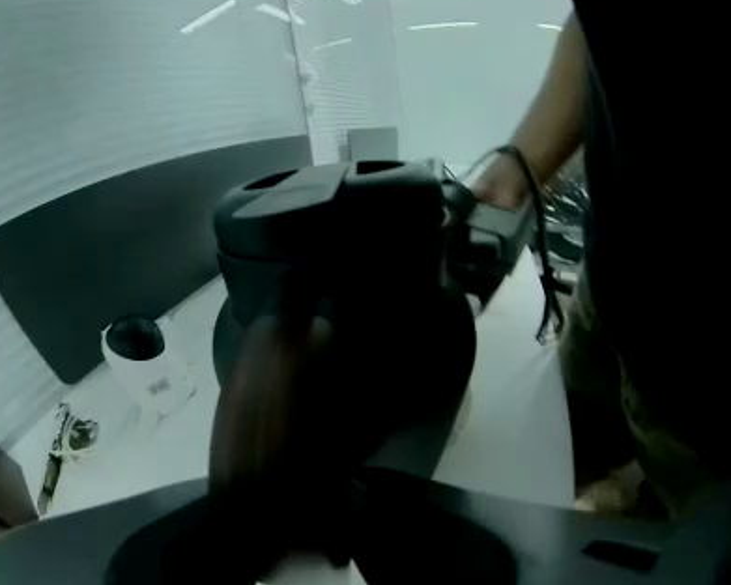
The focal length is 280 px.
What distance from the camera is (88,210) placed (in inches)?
10.73

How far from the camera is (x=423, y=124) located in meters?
1.70

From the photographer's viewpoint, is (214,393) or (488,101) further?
(488,101)

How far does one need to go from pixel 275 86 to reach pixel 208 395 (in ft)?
2.59

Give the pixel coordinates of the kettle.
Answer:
(363,292)

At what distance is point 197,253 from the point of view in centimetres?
47.4

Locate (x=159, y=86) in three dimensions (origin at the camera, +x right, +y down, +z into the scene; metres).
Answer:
(-0.343, -0.391, 0.376)

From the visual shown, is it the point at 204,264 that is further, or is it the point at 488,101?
the point at 488,101

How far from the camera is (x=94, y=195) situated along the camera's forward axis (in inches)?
10.94

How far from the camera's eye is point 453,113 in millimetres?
1669

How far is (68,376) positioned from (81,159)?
0.33 metres

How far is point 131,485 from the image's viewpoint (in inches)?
6.88

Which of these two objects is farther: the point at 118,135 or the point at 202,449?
the point at 118,135

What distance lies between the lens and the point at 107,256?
30.8 cm

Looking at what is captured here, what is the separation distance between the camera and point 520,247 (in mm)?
246

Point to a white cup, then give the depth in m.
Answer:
(135, 350), 0.223 m

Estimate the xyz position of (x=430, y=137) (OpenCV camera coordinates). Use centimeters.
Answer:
(43.2, -97.4, 172.8)

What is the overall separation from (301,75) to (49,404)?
1029 mm

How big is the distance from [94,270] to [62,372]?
0.523 ft
